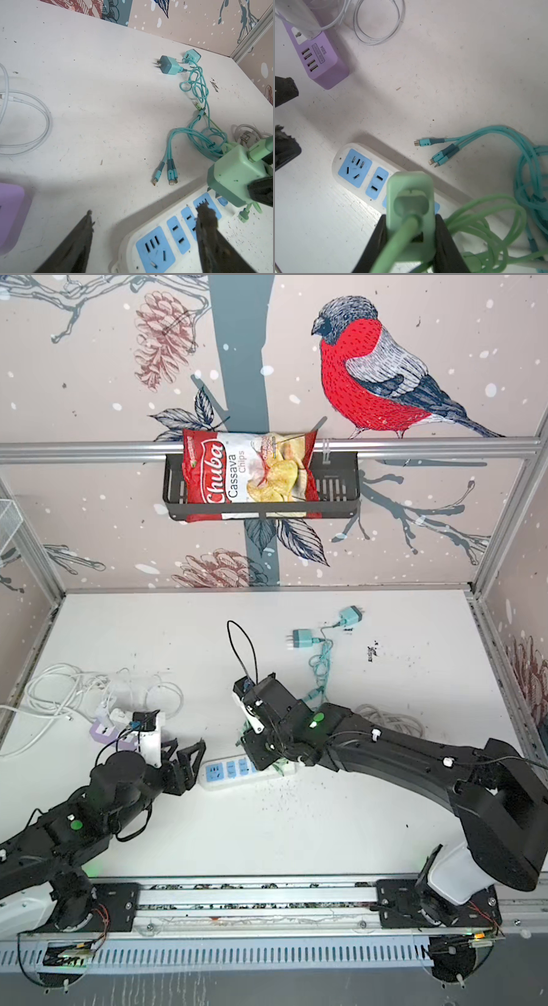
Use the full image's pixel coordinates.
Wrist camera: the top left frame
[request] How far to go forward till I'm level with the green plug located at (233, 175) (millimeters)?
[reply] Only counting the approach direction, the green plug located at (233, 175) is forward of the fingertip plane by 46 millimeters.
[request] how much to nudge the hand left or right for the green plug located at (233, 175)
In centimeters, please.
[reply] The horizontal offset in the image from the tool tip to the green plug located at (233, 175) is 8.3 centimeters right.
